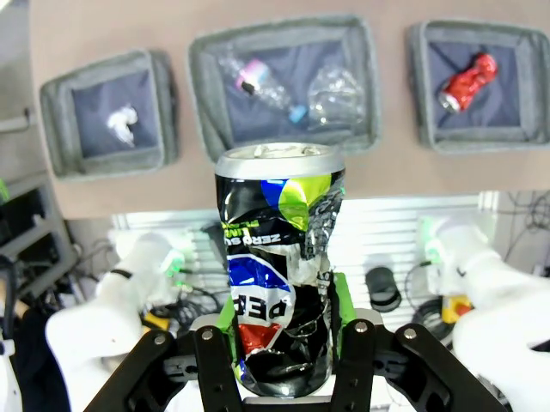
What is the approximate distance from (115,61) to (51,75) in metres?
0.237

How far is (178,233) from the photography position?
0.806 metres

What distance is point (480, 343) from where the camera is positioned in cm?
39.9

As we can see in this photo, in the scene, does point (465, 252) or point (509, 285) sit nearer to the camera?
point (509, 285)

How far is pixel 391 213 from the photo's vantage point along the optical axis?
72.9cm

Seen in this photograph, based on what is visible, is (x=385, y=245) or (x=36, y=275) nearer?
(x=385, y=245)

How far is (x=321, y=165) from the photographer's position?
102 mm

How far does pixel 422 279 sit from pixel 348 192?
39.4 centimetres

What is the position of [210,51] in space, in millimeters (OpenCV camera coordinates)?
(-107, -284, 489)

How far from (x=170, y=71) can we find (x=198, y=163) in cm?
18.6

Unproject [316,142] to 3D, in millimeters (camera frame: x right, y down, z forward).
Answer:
(77, -127, 540)

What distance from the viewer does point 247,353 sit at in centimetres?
12.3

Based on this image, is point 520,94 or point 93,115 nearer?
point 520,94

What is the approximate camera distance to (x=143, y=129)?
1.866 ft

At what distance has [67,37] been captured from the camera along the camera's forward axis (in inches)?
20.07

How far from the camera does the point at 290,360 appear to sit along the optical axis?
0.121 m

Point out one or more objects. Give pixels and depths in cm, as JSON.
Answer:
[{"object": "can", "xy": [279, 275], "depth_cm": 11.0}]

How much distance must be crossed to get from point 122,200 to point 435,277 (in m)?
0.789
